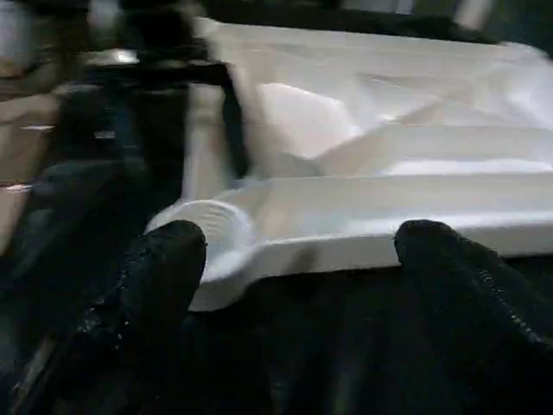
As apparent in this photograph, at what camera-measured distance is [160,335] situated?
7.5 cm

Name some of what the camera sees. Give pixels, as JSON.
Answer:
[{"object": "tabletop", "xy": [389, 148]}]

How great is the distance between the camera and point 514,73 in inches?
17.19

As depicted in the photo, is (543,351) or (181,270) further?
(181,270)

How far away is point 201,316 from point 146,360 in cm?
9.5

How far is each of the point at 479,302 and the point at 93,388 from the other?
0.244 feet

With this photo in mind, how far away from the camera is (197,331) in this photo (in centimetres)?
15.7

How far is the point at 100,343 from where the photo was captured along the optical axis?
0.06 metres

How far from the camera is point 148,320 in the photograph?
7.0cm

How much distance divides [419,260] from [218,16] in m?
0.51

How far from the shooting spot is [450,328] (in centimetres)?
7.6

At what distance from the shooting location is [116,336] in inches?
2.46

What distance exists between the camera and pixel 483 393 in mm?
65

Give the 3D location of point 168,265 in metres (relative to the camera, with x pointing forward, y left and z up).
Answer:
(0.079, 0.025, -0.013)

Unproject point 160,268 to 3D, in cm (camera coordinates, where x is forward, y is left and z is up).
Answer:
(7.6, 2.6, -1.3)

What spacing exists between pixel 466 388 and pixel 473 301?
1.8cm
